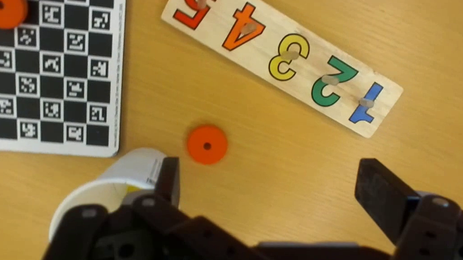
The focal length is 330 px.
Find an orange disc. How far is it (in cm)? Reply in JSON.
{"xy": [208, 155], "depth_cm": 30.5}
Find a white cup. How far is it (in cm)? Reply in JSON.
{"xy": [128, 167], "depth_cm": 23.9}
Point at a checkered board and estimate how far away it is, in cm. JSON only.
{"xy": [52, 68], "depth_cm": 28.3}
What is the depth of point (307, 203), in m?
0.328
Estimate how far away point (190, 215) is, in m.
0.331
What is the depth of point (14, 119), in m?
0.290
